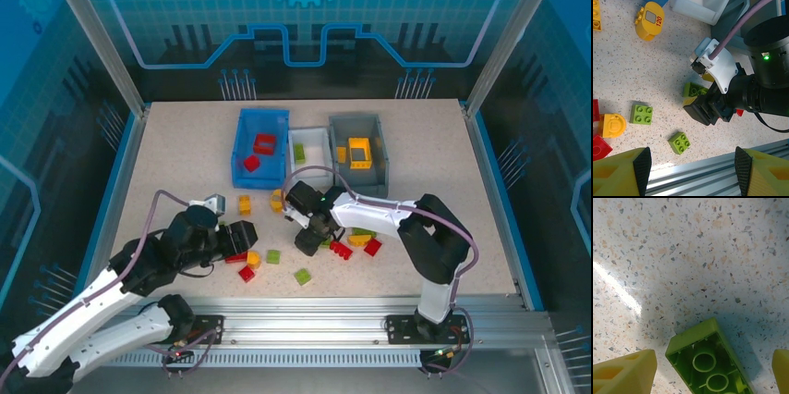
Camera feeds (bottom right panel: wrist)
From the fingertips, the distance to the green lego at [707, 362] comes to 0.2 inches.
